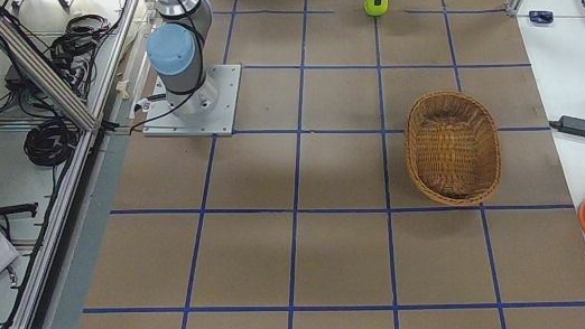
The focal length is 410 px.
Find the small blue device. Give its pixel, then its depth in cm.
(537, 16), 149.1 cm
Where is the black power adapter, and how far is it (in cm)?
(583, 128), 125.3 cm
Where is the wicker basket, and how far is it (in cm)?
(453, 144), 113.6 cm
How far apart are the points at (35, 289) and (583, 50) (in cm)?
223.0
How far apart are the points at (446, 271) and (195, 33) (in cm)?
87.6
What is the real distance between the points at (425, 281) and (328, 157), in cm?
40.7
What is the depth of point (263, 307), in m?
0.949
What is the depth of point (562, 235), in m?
1.026
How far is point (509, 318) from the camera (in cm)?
93.1
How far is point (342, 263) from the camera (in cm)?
99.9
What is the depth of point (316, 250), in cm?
101.6
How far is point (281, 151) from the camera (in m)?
1.151
